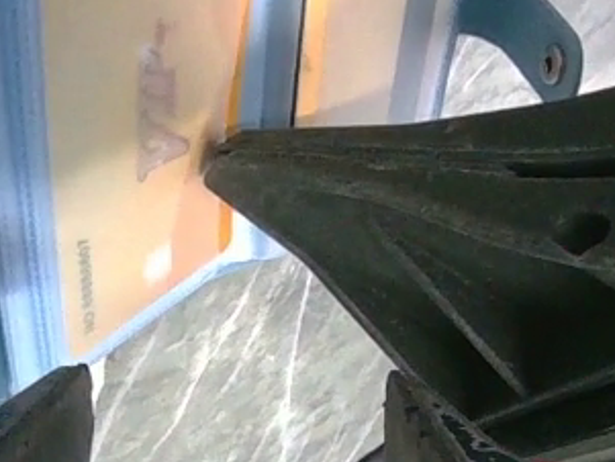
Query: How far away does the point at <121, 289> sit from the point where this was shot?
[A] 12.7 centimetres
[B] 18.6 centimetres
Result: B
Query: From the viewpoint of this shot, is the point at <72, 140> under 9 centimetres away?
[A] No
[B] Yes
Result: A
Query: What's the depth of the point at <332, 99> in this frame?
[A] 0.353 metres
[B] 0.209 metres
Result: B
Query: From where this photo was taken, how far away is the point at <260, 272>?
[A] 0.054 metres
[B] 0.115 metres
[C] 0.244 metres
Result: C
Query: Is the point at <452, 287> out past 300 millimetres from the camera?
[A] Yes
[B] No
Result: B
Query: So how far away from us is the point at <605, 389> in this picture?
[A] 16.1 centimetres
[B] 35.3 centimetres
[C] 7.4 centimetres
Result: A
